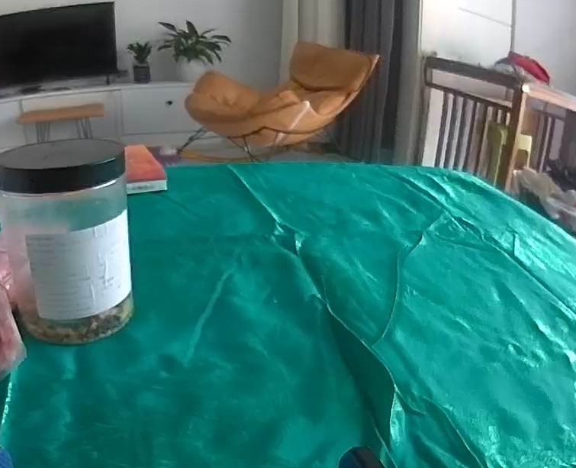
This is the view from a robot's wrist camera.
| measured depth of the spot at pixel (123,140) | 269.8 cm |
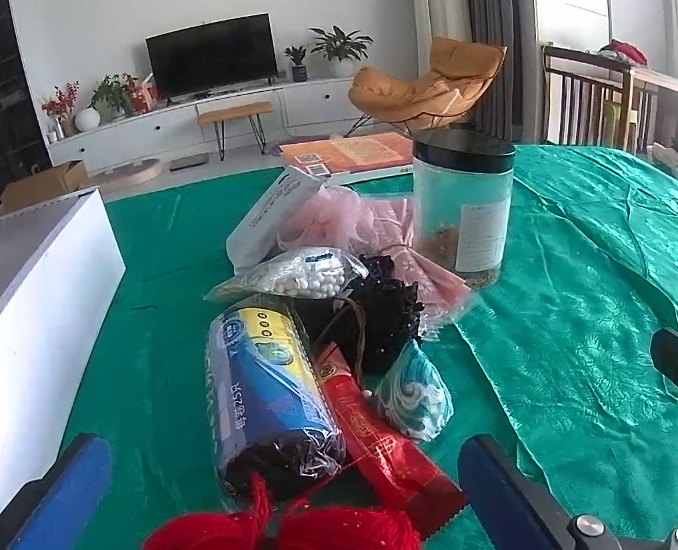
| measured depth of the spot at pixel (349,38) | 261.4 cm |
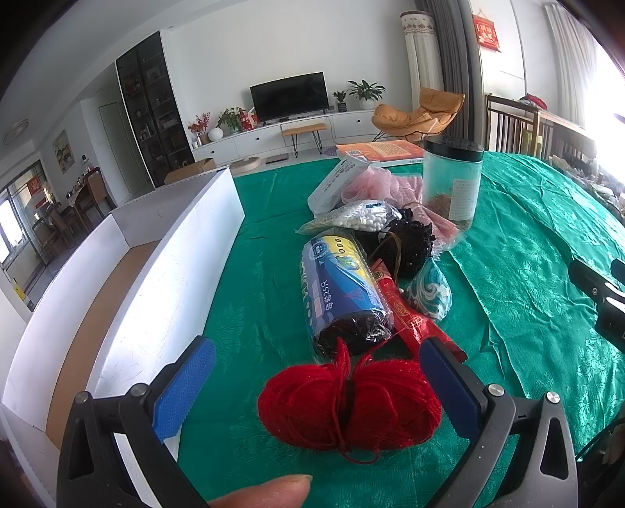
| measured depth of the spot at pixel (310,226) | 28.6 cm |
